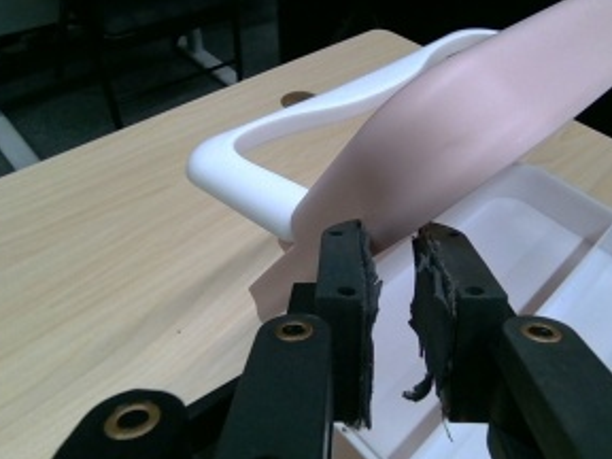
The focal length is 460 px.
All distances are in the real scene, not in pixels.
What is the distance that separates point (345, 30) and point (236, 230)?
1.279m

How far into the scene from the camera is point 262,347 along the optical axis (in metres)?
0.068

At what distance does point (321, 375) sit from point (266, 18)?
2.368 meters

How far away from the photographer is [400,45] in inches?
27.40

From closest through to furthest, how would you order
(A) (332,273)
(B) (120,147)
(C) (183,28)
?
1. (A) (332,273)
2. (B) (120,147)
3. (C) (183,28)

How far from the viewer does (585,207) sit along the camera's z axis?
0.278m

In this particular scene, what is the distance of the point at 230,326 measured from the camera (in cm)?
36.5

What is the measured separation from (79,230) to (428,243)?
0.406m

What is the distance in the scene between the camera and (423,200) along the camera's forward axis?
0.100 meters

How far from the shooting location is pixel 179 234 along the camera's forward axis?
0.430m

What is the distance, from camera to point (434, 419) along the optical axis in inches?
8.34

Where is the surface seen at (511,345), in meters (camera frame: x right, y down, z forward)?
(0.030, 0.017, 0.063)

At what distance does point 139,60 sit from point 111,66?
10.5 centimetres

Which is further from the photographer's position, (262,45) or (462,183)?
(262,45)

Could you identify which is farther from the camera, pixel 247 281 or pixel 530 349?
pixel 247 281

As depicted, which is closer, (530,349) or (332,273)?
(530,349)

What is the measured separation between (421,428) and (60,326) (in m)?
0.286

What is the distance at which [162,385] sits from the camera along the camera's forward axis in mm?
332

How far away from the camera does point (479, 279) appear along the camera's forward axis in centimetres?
7.7

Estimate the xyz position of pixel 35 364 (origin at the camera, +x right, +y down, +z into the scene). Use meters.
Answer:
(-0.191, 0.096, 0.344)

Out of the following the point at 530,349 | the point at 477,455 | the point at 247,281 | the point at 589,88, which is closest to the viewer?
the point at 530,349

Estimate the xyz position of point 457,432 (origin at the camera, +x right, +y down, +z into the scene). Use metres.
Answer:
(0.071, 0.095, 0.207)
